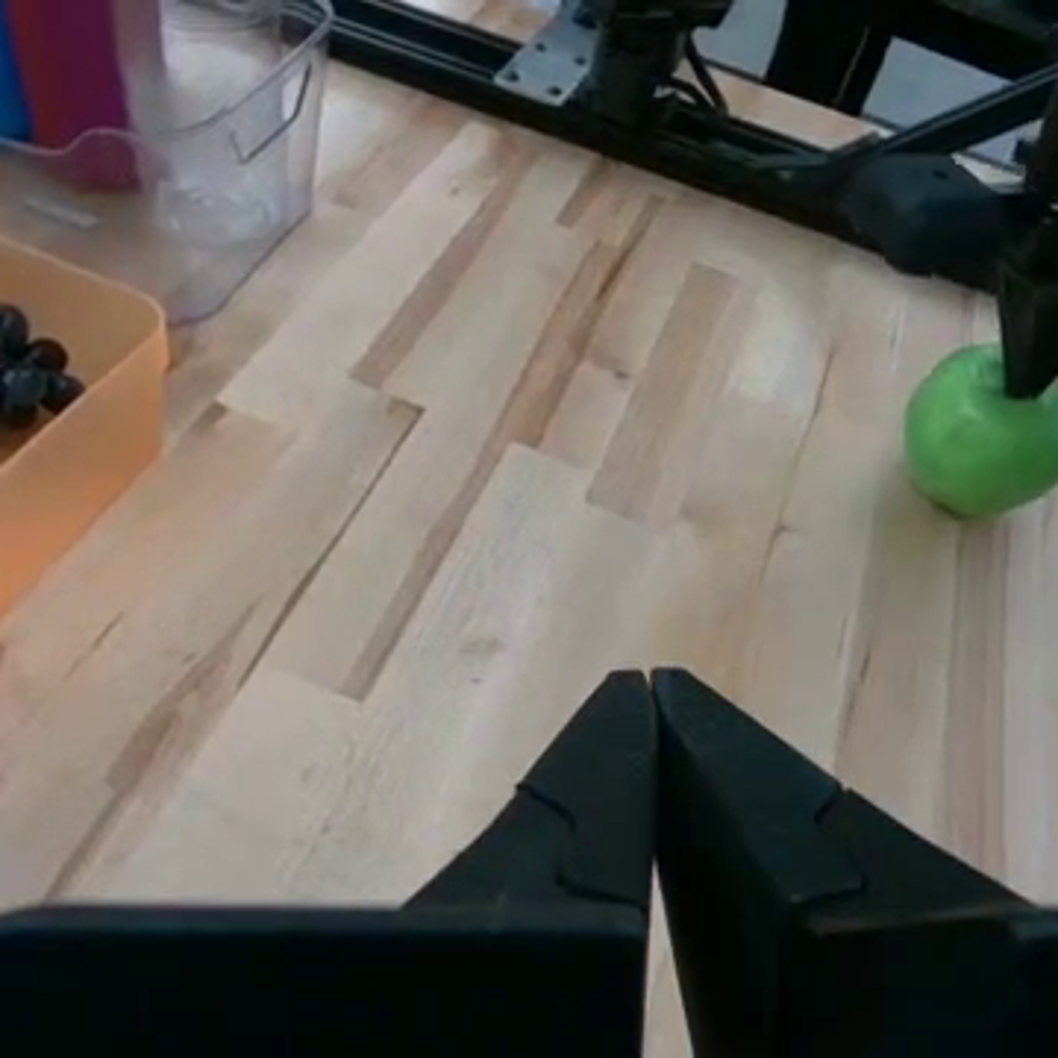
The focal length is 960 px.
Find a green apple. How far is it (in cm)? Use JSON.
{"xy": [997, 445], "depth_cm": 42.9}
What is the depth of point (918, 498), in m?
0.49
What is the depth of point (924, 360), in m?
0.56
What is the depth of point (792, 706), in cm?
39.3
